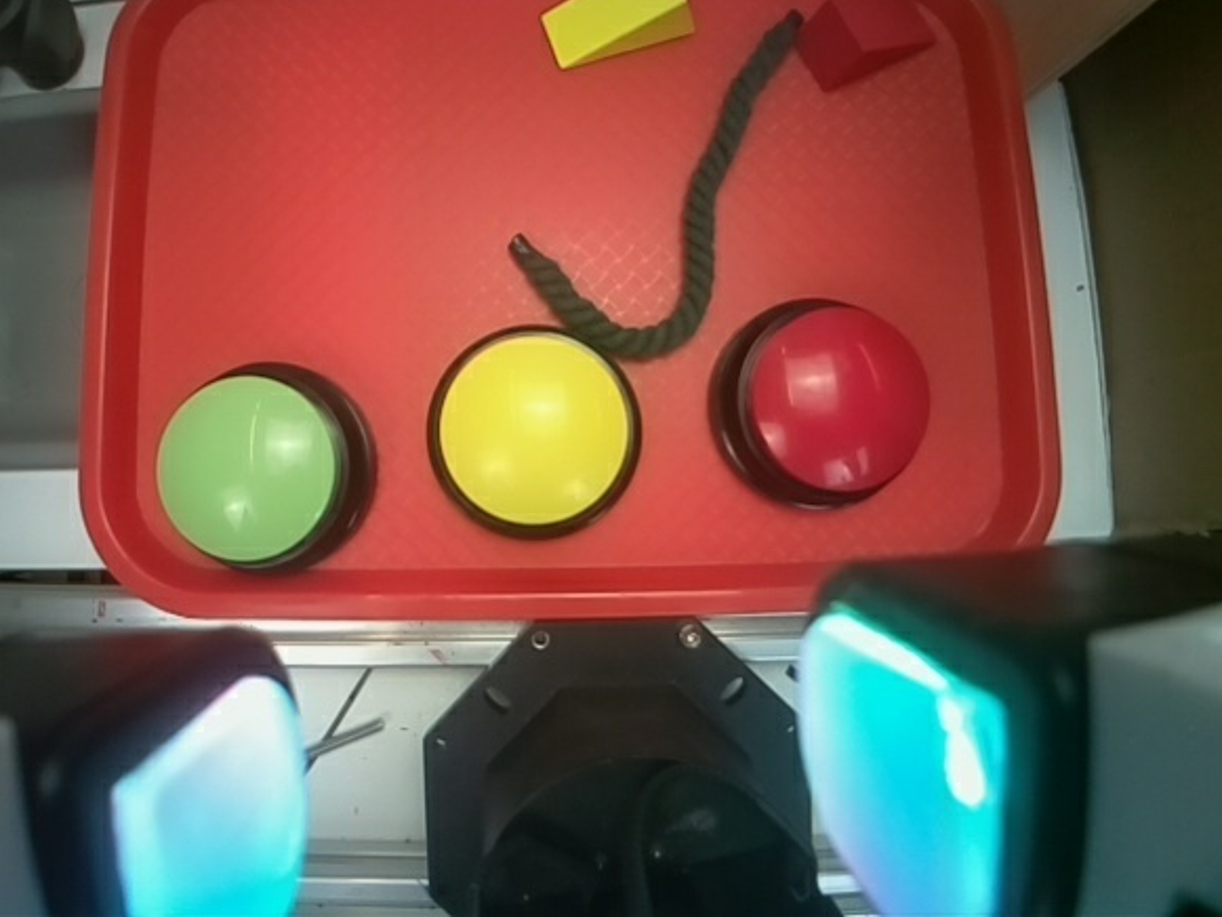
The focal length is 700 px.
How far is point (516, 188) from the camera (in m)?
0.306
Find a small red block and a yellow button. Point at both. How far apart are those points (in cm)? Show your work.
Small red block: pixel (859, 43), depth: about 29.1 cm
Yellow button: pixel (535, 428), depth: about 25.9 cm
Difference across the image: about 21.7 cm
Depth difference = 29.1 - 25.9 = 3.2 cm
Distance = sqrt(difference across the image^2 + depth difference^2) = sqrt(21.7^2 + 3.2^2) = 21.9 cm
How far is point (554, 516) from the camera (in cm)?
26.3
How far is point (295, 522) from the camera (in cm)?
26.1
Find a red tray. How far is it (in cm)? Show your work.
Location: (550, 139)
Edges: (91, 275), (1042, 275)
Size in pixels = 1042 - 91 = 951 px
Real size: about 41.2 cm
Distance = focal length * real size / size in pixels = 700 * 41.2 / 951 = 30.3 cm
